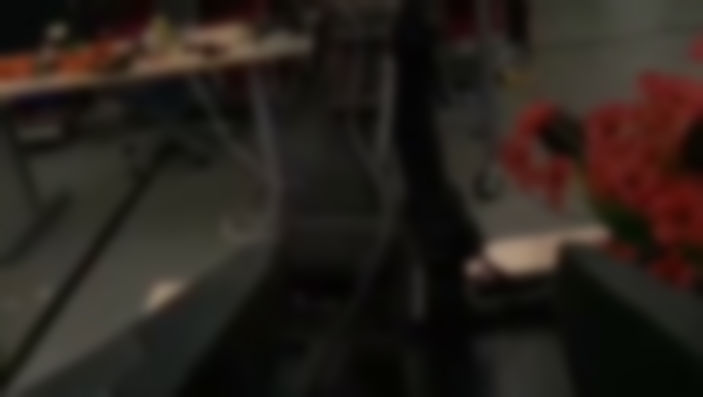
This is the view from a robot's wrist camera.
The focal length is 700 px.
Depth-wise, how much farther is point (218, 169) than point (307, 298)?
around 3.45 meters
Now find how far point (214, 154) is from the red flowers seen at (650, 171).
around 3.84 meters
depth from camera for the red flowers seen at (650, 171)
around 0.42 meters
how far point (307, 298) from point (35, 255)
around 3.16 meters
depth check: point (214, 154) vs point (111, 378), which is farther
point (214, 154)
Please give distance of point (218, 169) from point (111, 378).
around 3.89 meters
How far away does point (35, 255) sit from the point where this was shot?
around 3.25 meters
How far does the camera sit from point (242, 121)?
around 4.20 meters
